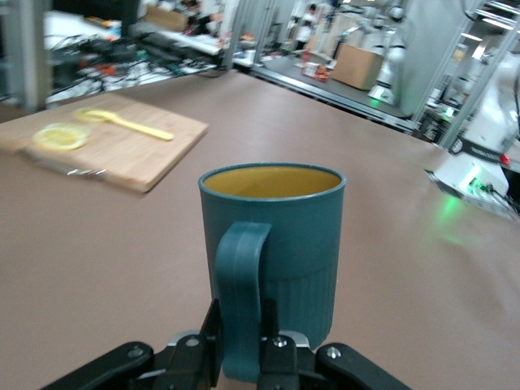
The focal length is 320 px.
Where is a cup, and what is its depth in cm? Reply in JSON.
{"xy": [271, 214], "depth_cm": 13.6}
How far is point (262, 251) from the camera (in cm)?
14.2
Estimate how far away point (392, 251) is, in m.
0.52
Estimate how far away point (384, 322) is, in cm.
36.5
